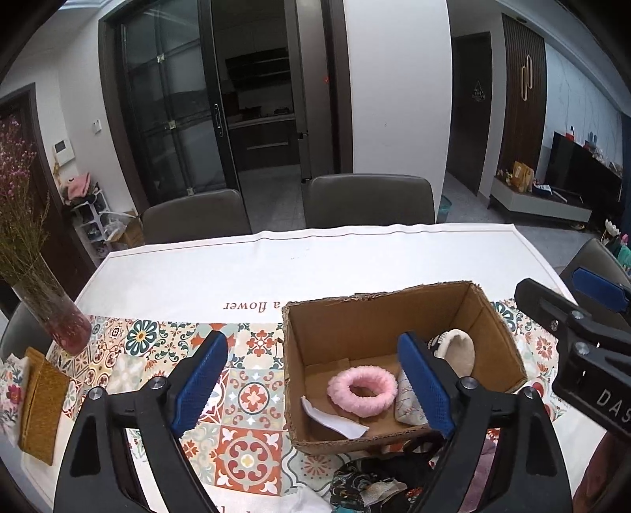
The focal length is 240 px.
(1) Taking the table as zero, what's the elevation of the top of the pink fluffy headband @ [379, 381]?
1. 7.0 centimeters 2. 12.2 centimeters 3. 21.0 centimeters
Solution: 1.
